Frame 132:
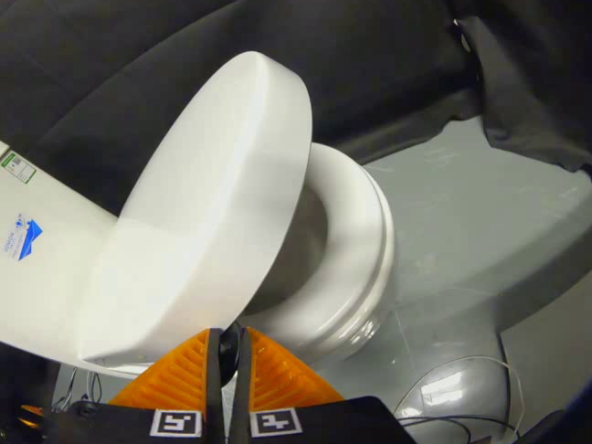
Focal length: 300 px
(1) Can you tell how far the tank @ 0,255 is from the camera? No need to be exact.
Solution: ~279mm.
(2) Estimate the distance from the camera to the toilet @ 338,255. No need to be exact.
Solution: ~287mm.
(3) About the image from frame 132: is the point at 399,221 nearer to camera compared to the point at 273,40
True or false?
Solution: False.
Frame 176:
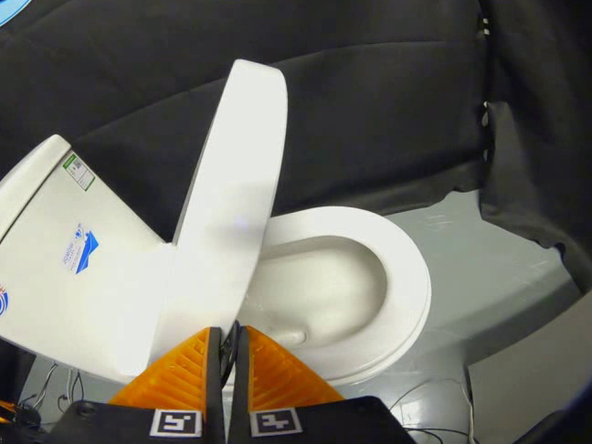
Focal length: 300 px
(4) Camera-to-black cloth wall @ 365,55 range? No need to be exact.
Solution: ~621mm.
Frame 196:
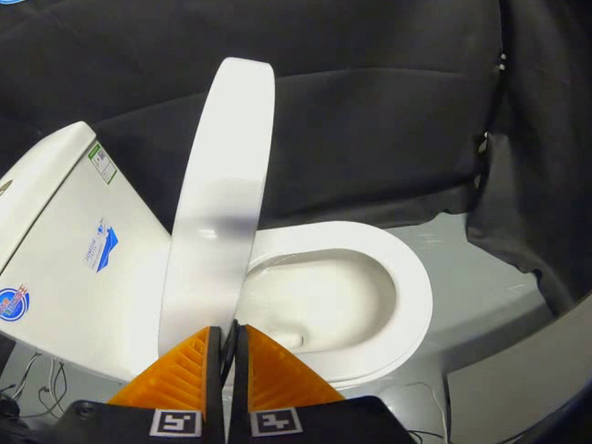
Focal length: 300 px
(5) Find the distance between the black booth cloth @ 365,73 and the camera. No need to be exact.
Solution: ~654mm.
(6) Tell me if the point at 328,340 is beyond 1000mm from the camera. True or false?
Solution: False.
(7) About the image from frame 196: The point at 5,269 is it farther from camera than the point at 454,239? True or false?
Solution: False.
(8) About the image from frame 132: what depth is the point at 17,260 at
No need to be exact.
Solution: ~306mm.
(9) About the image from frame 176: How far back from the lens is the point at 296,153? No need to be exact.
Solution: ~808mm.
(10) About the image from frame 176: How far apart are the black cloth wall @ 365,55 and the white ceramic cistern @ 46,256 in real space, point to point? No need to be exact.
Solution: ~810mm.
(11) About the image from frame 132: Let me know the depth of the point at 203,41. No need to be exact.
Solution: ~524mm.
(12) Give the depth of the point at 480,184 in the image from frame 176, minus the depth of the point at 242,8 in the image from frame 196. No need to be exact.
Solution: 498mm.
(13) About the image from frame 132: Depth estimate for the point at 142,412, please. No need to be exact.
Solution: ~61mm.
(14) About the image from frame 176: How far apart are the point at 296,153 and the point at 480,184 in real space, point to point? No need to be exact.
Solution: ~725mm.
